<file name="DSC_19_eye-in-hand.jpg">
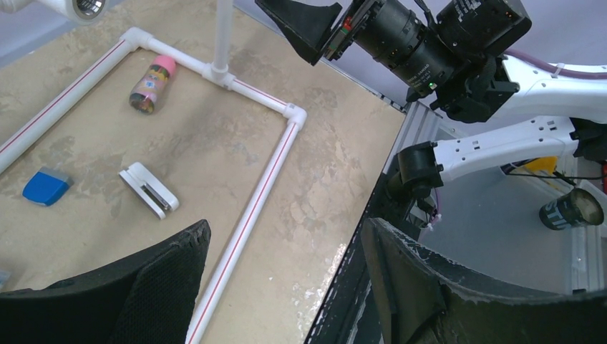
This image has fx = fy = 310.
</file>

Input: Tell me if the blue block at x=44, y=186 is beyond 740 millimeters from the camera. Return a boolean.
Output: False
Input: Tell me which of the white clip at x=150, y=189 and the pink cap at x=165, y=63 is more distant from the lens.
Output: The pink cap.
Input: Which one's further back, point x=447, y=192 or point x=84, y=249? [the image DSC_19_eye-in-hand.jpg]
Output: Point x=447, y=192.
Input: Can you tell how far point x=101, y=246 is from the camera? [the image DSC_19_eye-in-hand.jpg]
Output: 463 millimeters.
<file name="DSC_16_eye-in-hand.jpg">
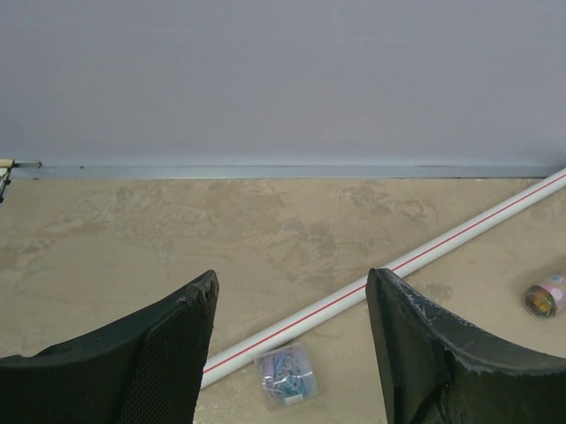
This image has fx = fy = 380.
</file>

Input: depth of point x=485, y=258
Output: 519 millimeters.
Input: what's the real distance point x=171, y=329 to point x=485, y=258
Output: 528 millimeters.
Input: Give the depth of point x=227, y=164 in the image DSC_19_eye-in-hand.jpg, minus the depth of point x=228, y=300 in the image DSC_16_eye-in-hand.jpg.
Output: 100 millimeters.
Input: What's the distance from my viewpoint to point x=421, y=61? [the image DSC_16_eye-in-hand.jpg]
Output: 436 millimeters.
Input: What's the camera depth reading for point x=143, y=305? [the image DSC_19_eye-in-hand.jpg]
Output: 85 millimeters.
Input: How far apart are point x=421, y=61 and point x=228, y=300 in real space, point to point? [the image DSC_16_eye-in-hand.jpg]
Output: 374 millimeters.
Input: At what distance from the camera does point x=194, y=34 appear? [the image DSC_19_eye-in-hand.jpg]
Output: 705 millimeters.
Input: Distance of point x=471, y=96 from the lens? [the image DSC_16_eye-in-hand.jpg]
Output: 485 millimeters.
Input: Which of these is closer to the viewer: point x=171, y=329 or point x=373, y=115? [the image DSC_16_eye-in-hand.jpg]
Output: Point x=171, y=329.
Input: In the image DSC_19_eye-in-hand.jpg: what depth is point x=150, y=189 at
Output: 499 millimeters.
